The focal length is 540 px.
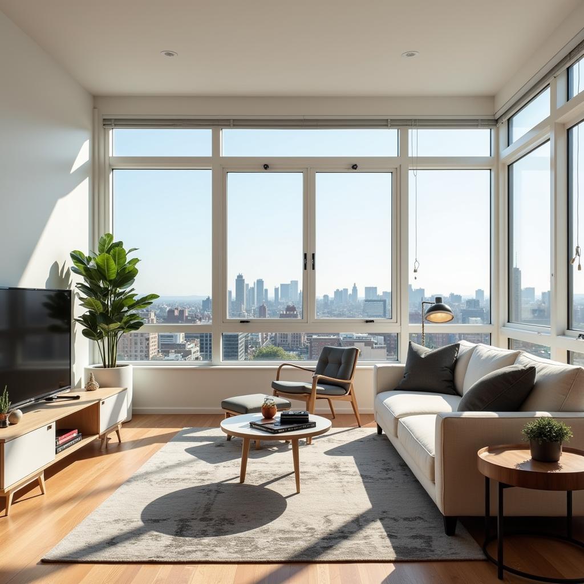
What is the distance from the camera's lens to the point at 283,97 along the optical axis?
592 cm

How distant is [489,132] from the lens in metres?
6.00

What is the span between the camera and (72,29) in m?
4.37

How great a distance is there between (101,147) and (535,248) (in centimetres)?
460

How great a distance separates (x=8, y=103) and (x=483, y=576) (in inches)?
173

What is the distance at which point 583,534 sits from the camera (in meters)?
2.79

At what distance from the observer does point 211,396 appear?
230 inches

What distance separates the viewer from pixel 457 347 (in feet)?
15.2

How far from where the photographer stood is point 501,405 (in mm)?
2977

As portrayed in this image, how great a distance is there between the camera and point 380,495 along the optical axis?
3.36 meters

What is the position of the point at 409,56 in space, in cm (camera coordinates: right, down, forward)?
(106, -213, 488)

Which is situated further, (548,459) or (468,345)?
(468,345)

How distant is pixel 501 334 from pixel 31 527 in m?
4.72

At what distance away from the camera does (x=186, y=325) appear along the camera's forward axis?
6008mm

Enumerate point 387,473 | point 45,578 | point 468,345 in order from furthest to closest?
point 468,345 > point 387,473 > point 45,578

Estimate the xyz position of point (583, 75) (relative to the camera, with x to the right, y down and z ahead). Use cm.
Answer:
(223, -166, 413)

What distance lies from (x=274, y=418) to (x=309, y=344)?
90.1 inches

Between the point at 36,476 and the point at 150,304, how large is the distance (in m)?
2.31

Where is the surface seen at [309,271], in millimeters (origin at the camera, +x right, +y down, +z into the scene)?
(194, -232, 6023)

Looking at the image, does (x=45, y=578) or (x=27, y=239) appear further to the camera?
(x=27, y=239)

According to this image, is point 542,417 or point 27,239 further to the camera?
point 27,239

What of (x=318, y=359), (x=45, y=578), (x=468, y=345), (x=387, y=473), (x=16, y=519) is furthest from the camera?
(x=318, y=359)

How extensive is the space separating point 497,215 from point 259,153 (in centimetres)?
271
